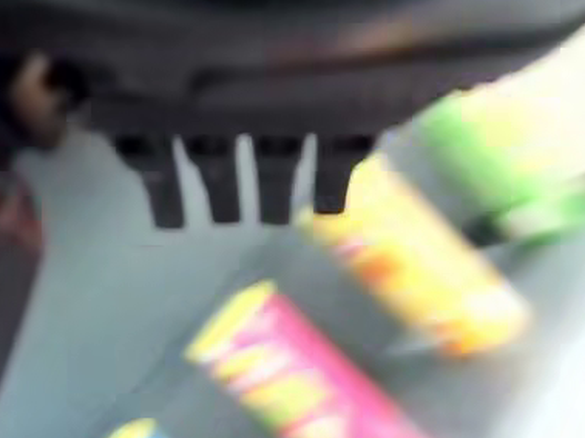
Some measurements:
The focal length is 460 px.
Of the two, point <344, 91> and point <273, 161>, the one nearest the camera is point <344, 91>.
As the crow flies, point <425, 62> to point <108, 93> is 1.6 in.
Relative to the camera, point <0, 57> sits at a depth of 2.5 in.
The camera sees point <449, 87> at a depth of 2.4 in.
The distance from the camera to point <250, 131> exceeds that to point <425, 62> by 0.8 in.
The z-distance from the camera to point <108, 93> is 2.5 in.
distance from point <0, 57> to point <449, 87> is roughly 2.4 in
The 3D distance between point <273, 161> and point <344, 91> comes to 1.7 in.
